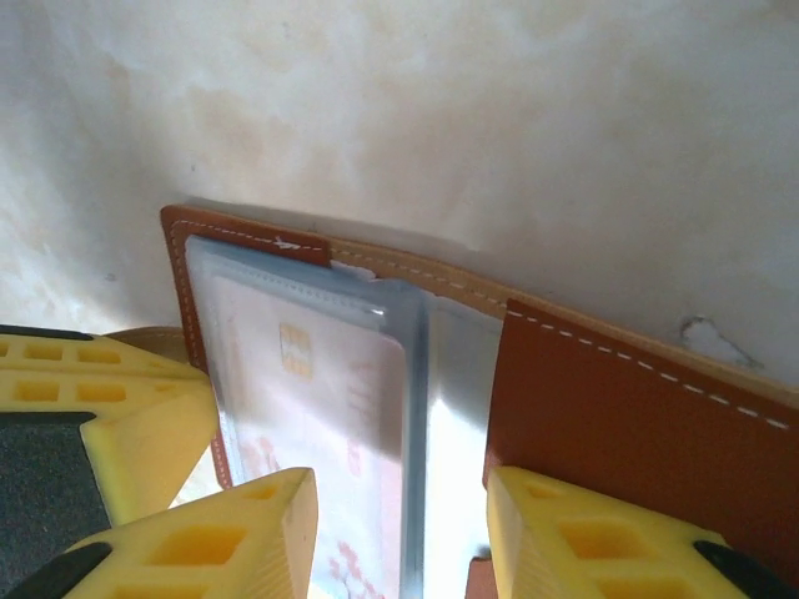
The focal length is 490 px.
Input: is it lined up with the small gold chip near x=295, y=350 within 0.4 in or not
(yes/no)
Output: no
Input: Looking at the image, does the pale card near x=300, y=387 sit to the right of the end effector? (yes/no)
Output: no
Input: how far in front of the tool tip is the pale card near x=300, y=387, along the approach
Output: 2.5 cm
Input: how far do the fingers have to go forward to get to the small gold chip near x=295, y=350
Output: 2.6 cm
